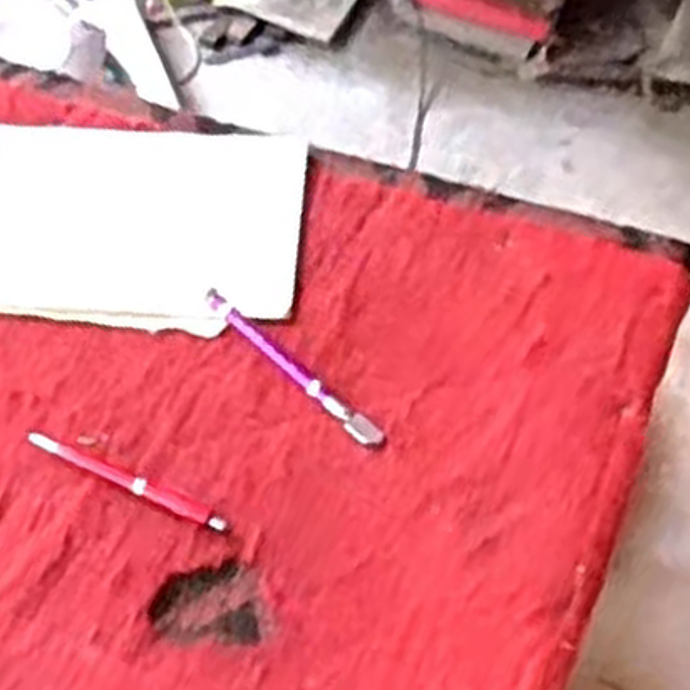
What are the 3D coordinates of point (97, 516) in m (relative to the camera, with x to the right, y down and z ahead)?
(-0.155, 0.107, 0.756)

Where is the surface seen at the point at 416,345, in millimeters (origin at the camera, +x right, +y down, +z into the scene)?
(48, 1, 838)

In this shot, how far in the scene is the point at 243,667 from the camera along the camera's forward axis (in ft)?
2.262

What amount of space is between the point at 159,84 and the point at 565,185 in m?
0.747

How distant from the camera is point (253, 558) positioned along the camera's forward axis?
73.6 cm

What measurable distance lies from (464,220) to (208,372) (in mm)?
231

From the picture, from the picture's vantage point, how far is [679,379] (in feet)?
6.128

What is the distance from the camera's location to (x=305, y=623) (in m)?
0.704

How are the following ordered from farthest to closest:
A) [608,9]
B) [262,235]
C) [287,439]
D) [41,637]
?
[608,9] > [262,235] > [287,439] > [41,637]

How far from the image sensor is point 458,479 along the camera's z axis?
757 millimetres

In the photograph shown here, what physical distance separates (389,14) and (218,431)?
5.915 feet

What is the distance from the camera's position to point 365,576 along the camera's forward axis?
0.722 m

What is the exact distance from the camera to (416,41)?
237.8cm

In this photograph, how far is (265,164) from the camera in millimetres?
934

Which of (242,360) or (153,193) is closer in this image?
(242,360)

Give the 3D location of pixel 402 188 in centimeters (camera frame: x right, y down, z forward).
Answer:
(4.3, -11.7, 93.7)

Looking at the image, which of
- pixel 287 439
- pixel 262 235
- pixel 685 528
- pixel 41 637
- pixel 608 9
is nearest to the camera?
pixel 41 637

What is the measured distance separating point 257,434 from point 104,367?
125mm

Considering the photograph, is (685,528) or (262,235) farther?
(685,528)

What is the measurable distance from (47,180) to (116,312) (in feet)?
0.460

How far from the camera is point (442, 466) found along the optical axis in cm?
76.5

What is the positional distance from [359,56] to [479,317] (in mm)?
1595

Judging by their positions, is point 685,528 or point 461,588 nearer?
point 461,588
